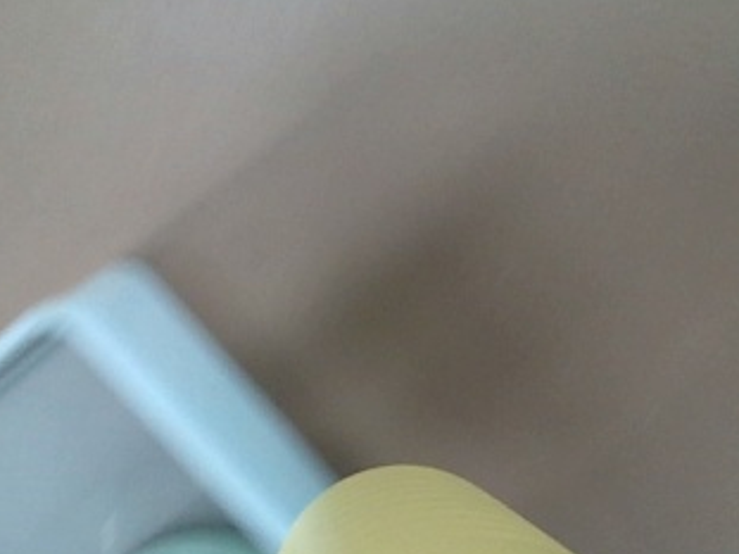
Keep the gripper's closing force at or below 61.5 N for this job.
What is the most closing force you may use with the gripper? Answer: 61.5 N
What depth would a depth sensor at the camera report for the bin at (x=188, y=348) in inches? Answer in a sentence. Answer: The bin at (x=188, y=348) sits about 14.4 in away.
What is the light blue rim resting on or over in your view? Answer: The light blue rim is over a plain brownish-grey surface.
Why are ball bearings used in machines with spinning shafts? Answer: They reduce friction by letting the parts roll past each other instead of sliding.
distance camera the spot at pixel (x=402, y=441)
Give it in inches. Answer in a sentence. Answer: Its depth is about 15.0 in.
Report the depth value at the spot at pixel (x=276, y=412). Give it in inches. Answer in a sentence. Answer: The spot at pixel (x=276, y=412) sits about 14.7 in away.
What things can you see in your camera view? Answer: A pale blue tray-like container, a rounded yellow object, a partial pale green shape, and a brownish surface
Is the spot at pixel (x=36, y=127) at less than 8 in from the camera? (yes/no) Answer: no
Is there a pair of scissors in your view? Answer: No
